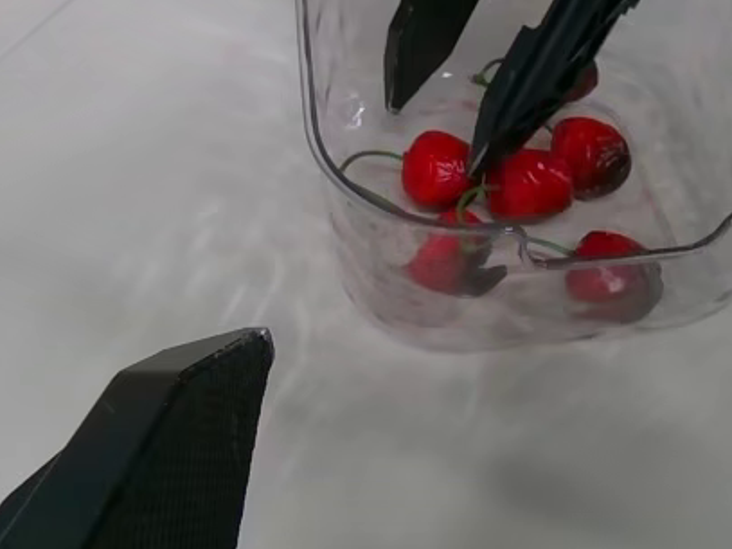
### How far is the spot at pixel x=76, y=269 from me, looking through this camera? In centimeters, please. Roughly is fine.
Depth: 25 cm.

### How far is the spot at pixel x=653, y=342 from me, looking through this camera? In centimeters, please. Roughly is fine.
Depth: 23 cm.

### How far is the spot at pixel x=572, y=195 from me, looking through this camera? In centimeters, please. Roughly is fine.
Depth: 26 cm.

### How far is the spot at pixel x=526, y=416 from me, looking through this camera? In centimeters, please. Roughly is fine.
Depth: 22 cm.

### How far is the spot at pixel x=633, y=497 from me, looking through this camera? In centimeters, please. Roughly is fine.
Depth: 20 cm.

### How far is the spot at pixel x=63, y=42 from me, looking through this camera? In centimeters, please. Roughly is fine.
Depth: 33 cm.

